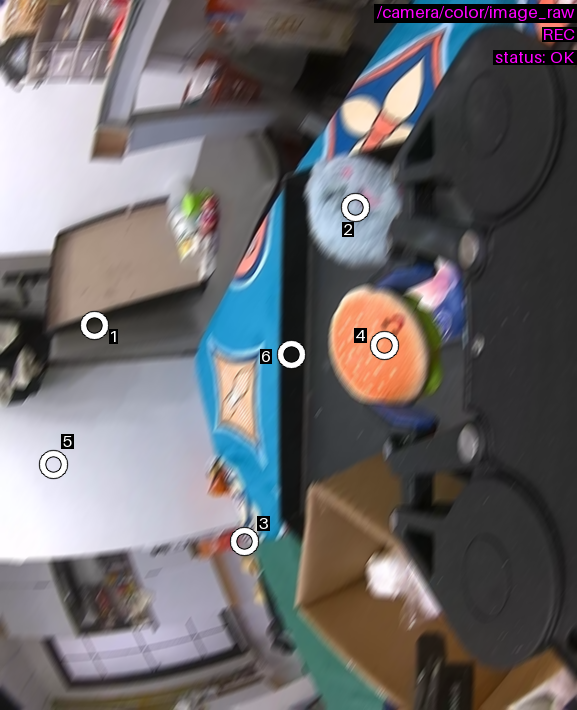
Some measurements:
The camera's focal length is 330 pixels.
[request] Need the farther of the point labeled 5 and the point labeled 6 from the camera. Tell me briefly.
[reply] I'd go with the point labeled 5.
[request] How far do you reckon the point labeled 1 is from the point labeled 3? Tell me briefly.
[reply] I get 164.8 cm.
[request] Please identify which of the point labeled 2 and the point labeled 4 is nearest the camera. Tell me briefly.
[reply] The point labeled 4, by the look of it.
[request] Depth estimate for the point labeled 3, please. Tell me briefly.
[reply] Around 174.0 cm.
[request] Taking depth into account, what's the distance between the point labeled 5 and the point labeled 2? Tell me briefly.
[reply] Roughly 154.8 cm.
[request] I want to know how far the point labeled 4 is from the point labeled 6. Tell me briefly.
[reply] About 22.4 cm apart.
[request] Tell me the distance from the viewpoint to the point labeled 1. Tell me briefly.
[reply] The point labeled 1 sits about 66.5 cm away.
